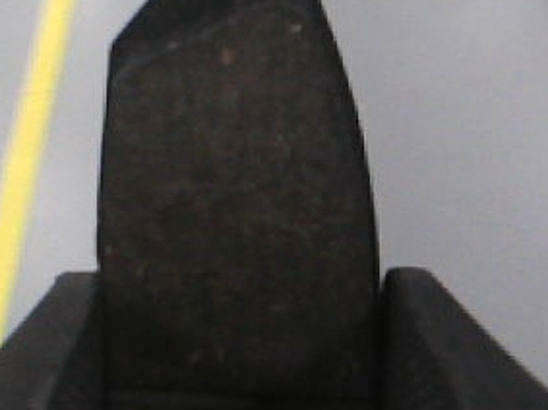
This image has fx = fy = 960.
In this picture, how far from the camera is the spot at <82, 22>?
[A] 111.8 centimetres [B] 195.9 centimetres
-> [B] 195.9 centimetres
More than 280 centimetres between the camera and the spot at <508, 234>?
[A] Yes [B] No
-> [B] No
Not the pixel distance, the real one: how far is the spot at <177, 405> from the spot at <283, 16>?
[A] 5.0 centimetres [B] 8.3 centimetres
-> [A] 5.0 centimetres
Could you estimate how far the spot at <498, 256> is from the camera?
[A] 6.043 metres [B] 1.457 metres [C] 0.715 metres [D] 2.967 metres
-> [B] 1.457 metres
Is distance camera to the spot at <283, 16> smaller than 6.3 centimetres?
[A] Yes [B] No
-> [B] No
